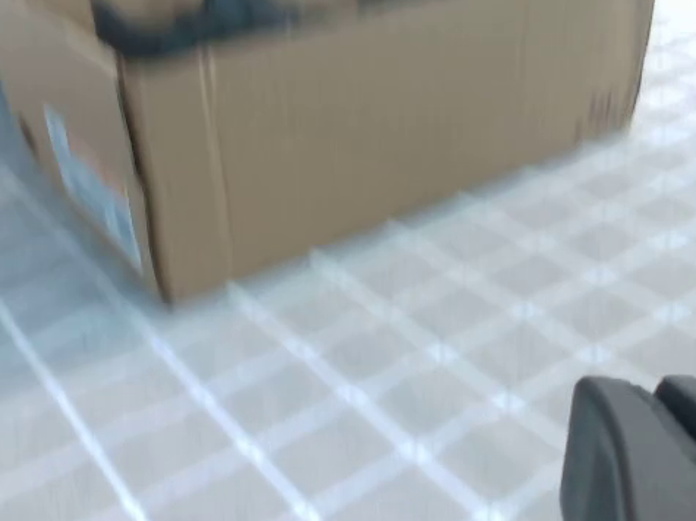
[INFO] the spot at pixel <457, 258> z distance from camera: 43.9 cm
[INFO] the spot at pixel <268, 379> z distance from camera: 36.7 cm
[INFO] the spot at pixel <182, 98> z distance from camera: 36.1 cm
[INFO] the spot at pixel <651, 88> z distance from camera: 59.9 cm
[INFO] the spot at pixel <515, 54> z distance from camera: 46.7 cm
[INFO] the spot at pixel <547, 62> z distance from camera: 48.4 cm
